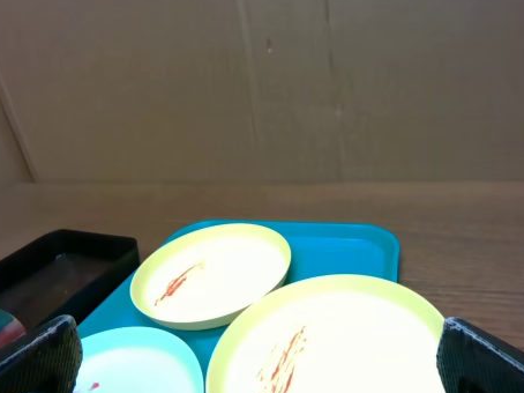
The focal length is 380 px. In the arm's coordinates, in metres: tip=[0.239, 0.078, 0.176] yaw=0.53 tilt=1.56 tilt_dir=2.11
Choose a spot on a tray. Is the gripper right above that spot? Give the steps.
Tray: at (336, 247)
Spot straight below the gripper: below the image
Gap right in the image ≈ 0.061 m
Gap up in the image ≈ 0.311 m
Image right, in the arm's axes = (cos(yaw), sin(yaw)) = (cos(0.53), sin(0.53)) = (0.863, 0.506)
Image up, in the arm's axes = (-sin(yaw), cos(yaw)) = (-0.506, 0.863)
Move = gap right * image right + gap up * image up = 0.061 * (0.863, 0.506) + 0.311 * (-0.506, 0.863) = (-0.105, 0.299) m
Target = tip + move = (0.239, 0.078) + (-0.105, 0.299) = (0.134, 0.377) m
Distance to move = sqrt((-0.105)^2 + 0.299^2) = 0.317 m
Lined up (within 0.02 m)? 0.317 >= 0.02, so no
